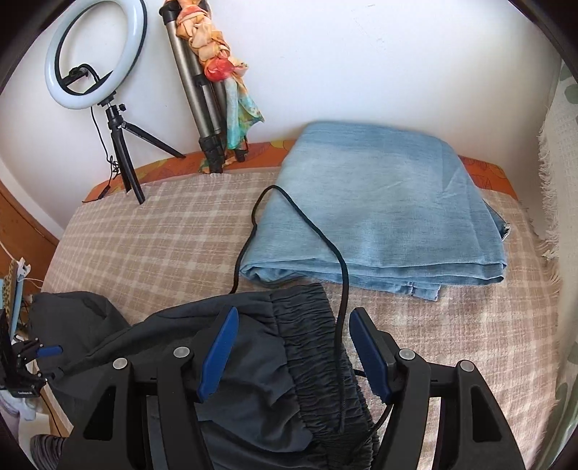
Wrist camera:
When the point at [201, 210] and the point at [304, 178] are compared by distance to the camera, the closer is the point at [304, 178].
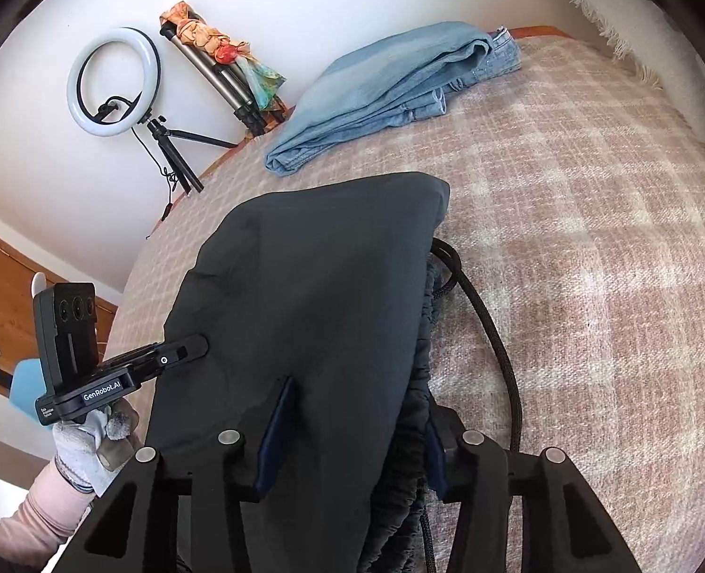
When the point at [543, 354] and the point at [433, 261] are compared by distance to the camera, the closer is the point at [543, 354].
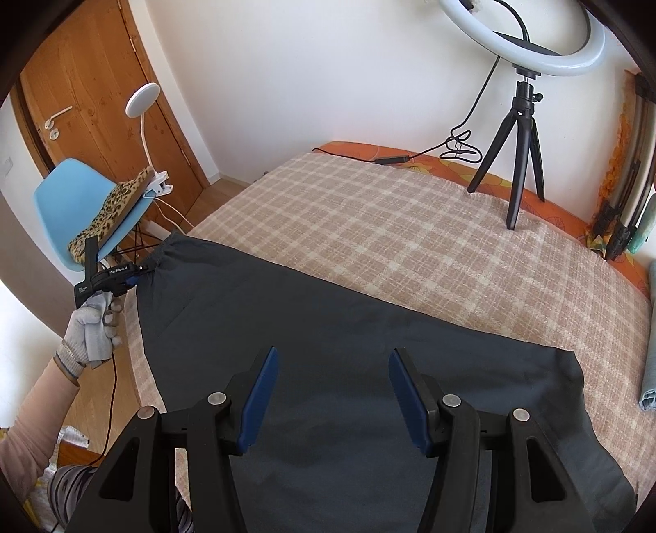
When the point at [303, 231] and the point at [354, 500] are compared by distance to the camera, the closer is the point at [354, 500].
